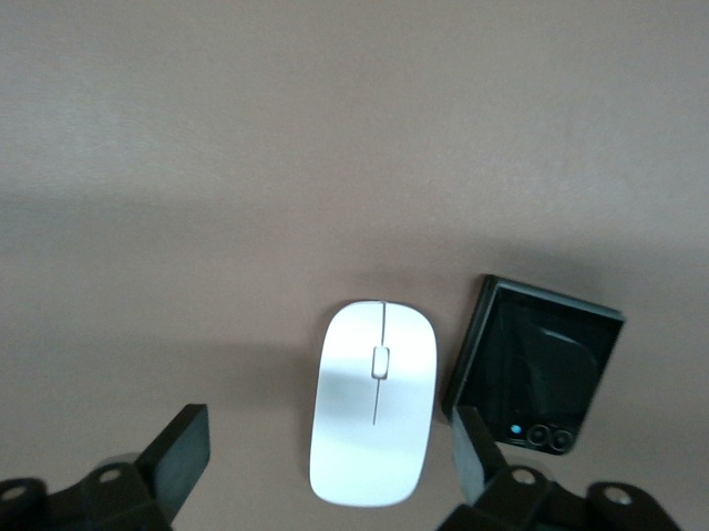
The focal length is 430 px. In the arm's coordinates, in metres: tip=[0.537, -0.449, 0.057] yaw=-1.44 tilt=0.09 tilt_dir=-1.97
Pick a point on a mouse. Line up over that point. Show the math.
Mouse: at (376, 402)
Spot straight below the gripper: (329, 391)
Gap right in the image: about 0.022 m
Gap up in the image: about -0.005 m
Image right, in the arm's axes = (cos(yaw), sin(yaw)) = (cos(-1.44), sin(-1.44)) = (0.130, -0.991)
Image up, in the arm's axes = (-sin(yaw), cos(yaw)) = (0.991, 0.130)
Move = gap right * image right + gap up * image up = 0.022 * (0.130, -0.991) + (-0.005) * (0.991, 0.130) = (-0.002, -0.022) m
New position = tip + move = (0.537, -0.449) + (-0.002, -0.022) = (0.535, -0.471) m
Length of the move = sqrt((-0.002)^2 + (-0.022)^2) = 0.022 m
Lined up to begin with (within 0.02 m)? 0.022 >= 0.02, so no
